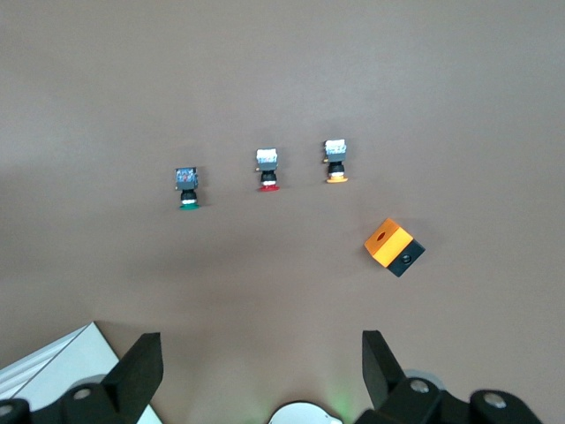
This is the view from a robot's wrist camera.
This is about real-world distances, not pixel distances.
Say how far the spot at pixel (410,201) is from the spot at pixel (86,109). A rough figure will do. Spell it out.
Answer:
Sixty-three centimetres
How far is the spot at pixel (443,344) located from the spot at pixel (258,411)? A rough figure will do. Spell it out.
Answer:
Forty-four centimetres
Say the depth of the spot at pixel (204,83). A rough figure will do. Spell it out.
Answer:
Sixty-two centimetres
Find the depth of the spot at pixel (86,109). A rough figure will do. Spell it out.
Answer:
Sixty-three centimetres
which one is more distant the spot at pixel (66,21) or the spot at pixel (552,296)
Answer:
The spot at pixel (552,296)
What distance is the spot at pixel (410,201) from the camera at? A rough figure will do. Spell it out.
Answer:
Sixty-six centimetres
